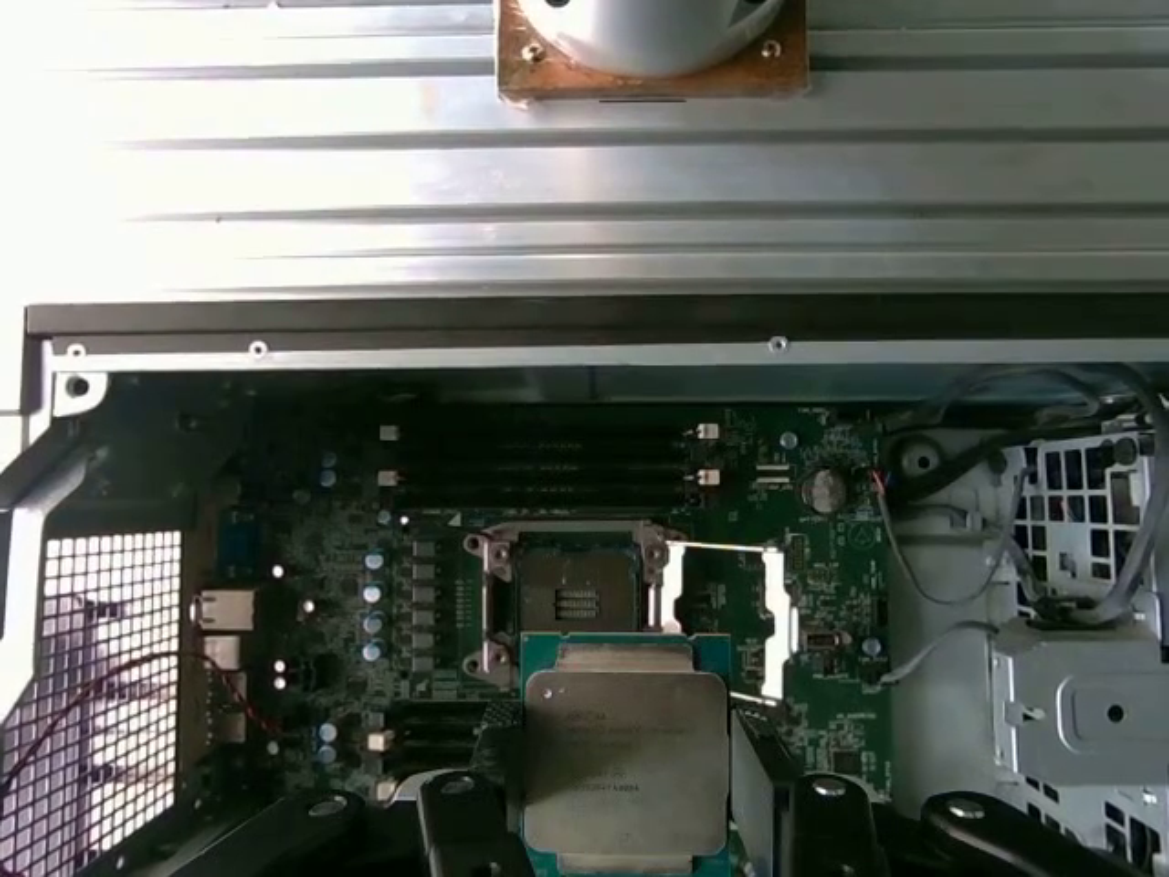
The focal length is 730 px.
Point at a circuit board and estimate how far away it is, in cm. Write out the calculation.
Location: (371, 497)
Opposite edges: (258, 600), (885, 593)
Size in pixels = sqrt((885 - 258)**2 + (600 - 593)**2) = 627 px
Physical size ~ 28.4 cm
Depth = focal length * physical size / size in pixels = 730 * 28.4 / 627 = 33.1 cm
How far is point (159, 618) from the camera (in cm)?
28.5
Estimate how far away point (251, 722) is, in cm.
31.9
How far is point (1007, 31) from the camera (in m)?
0.368
